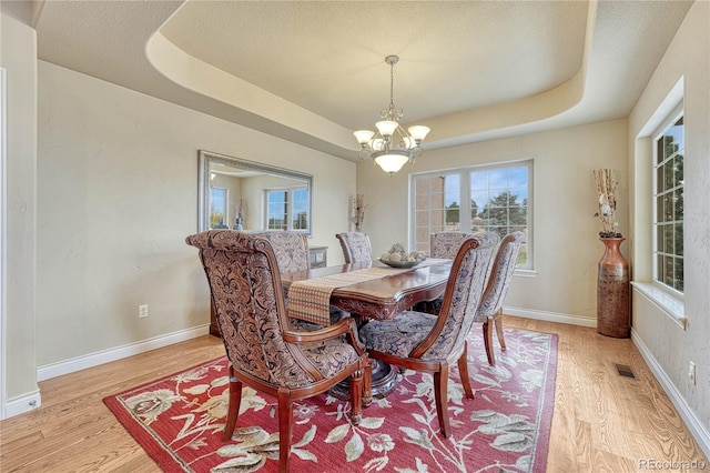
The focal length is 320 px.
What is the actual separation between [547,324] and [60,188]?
493cm

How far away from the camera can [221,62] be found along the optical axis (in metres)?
2.88

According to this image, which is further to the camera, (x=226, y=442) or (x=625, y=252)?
(x=625, y=252)

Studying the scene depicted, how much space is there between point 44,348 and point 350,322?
96.3 inches

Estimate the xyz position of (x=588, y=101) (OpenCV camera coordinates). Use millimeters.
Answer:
(2231, -1288, 3041)

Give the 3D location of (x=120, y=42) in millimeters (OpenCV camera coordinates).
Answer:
(-1600, -1320, 2170)

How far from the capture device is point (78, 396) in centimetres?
210

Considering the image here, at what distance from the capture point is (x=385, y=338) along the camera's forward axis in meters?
1.83

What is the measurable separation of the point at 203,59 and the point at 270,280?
258 centimetres

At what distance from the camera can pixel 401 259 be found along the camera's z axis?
2.53 meters

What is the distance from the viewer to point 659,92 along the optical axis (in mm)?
2365

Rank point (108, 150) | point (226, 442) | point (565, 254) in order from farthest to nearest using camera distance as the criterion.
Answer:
point (565, 254) → point (108, 150) → point (226, 442)

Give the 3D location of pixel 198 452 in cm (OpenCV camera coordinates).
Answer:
(-77, 105, 155)

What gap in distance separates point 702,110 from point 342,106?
3098 mm

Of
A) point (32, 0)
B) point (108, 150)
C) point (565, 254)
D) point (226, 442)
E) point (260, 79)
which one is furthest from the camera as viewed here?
point (565, 254)

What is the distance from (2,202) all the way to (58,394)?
1.29 meters

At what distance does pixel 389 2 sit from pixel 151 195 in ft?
8.42

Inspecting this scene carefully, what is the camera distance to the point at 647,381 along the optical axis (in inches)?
90.9

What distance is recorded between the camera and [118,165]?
2.75 metres

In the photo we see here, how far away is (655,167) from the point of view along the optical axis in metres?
2.95

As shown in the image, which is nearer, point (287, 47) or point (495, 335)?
point (287, 47)

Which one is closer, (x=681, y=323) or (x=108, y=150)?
(x=681, y=323)

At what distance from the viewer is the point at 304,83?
3.28 metres
